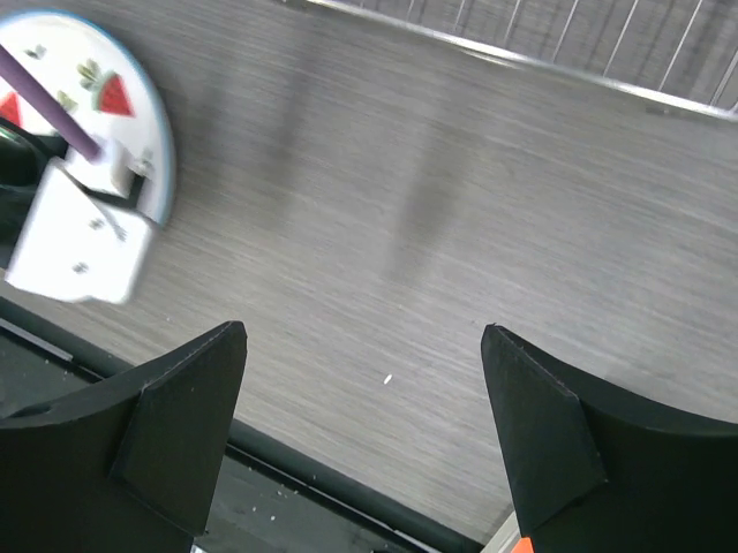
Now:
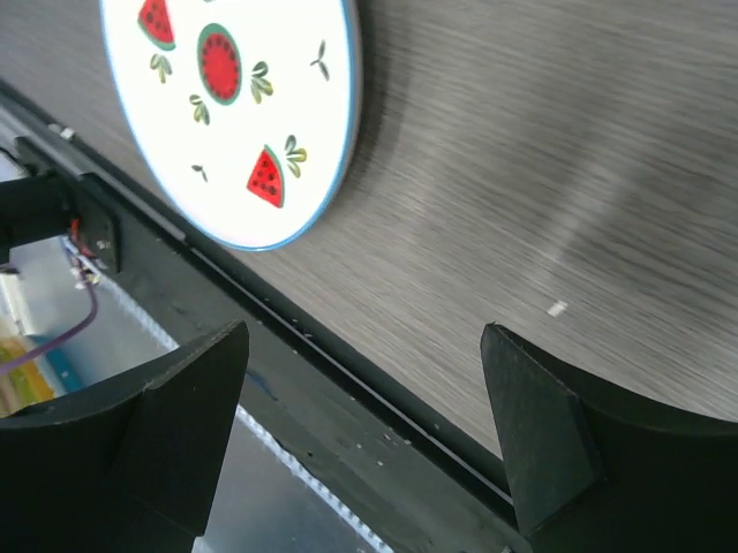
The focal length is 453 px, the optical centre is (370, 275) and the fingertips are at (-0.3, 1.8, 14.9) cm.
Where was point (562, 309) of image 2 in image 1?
[389, 379]
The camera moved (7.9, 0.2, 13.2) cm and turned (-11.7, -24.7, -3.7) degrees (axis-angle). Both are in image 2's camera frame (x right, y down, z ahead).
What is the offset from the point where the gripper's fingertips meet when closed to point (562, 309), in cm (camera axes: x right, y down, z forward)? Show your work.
Same point in image 1: (389, 379)
Lens distortion: small
With the camera's turn undone = (389, 379) rotated by (11.7, 24.7, 3.7) degrees = (594, 298)
Shift in x = 594 - 562 = 32 px
Pixels from centre = 594 - 370 = 224 px
Depth = (focal length * move right - pixels from centre * move ahead) / shift = (453 * 7.9 - 224 * 13.2) / 32 = (3578.7 - 2956.8) / 32 = 621.9 / 32 = 19.4 cm
Right of the camera = (x - centre x) * depth / focal length = (562 - 370) * 19.4 / 453 = 8.2 cm
Down from the camera = (y - centre y) * depth / focal length = (309 - 275) * 19.4 / 453 = 1.5 cm
From the fingertips = (right, down, depth) - fingertips = (8.2, 1.5, 19.4) - (-0.3, 1.8, 14.9) = (8.5, -0.3, 4.5) cm
If I closed now, would that point be between the fingertips? no
